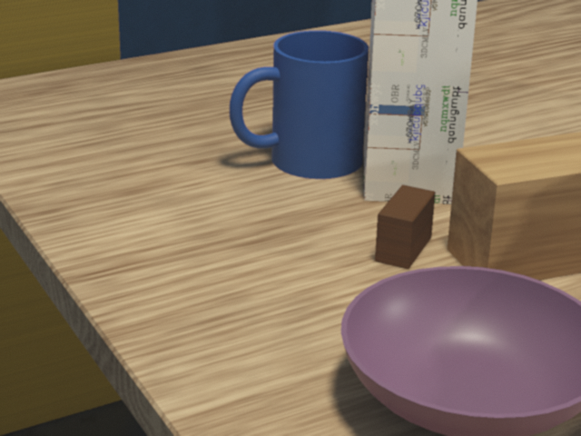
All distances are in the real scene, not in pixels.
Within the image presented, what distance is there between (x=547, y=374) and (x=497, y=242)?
10.7cm

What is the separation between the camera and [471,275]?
70.3cm

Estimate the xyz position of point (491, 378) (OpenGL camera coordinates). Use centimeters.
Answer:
(11.1, -8.8, -66.8)

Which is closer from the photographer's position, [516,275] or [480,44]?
[516,275]

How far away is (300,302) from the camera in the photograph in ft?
2.434

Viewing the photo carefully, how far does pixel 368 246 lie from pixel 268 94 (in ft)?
0.897

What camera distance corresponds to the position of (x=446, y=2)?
0.793 m

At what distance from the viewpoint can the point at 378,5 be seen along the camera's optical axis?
31.36 inches

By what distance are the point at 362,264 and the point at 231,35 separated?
98.95 inches

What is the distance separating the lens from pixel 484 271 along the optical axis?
0.701 m

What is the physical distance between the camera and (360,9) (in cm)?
321.8

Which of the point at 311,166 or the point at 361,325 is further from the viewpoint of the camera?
the point at 311,166

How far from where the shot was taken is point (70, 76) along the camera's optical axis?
3.497 ft

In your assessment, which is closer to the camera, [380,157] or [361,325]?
[361,325]

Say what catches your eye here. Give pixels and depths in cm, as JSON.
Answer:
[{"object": "mug", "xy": [311, 104], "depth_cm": 86.7}, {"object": "bowl", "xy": [468, 350], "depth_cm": 69.2}]

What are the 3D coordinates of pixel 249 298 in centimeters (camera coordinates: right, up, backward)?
(-2.5, -4.9, -74.4)

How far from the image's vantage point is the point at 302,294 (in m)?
0.749

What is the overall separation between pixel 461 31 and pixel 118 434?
126.3 centimetres
